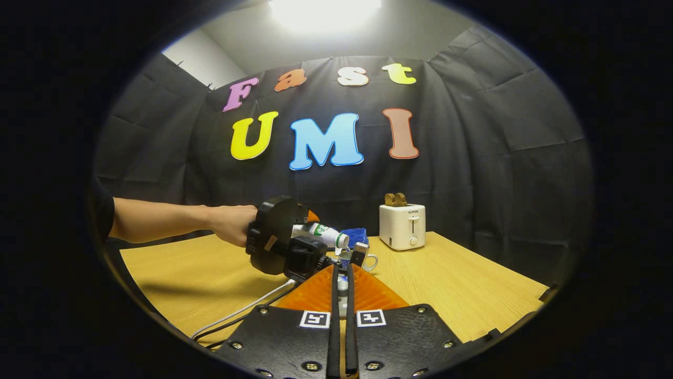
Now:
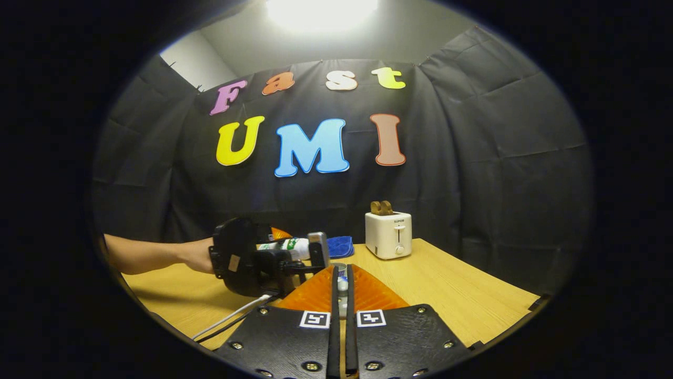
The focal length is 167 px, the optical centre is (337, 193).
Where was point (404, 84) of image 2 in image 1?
[414, 79]
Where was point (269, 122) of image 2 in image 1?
[283, 117]
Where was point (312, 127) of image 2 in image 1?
[326, 121]
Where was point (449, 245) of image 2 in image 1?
[462, 239]
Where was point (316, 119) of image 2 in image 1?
[330, 114]
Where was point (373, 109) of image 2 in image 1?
[385, 103]
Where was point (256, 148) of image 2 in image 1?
[270, 142]
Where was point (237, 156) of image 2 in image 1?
[252, 150]
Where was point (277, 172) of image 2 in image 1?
[292, 166]
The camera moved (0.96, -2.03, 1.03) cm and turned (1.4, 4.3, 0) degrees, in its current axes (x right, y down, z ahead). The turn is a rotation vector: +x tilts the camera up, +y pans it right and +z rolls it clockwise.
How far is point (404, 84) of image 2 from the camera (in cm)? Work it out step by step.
Match in image 1: (414, 79)
Lens distortion: too large to triangulate
Estimated depth ≈ 80.9 cm
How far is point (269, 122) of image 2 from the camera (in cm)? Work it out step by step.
Match in image 1: (283, 117)
Lens distortion: too large to triangulate
Estimated depth ≈ 80.4 cm
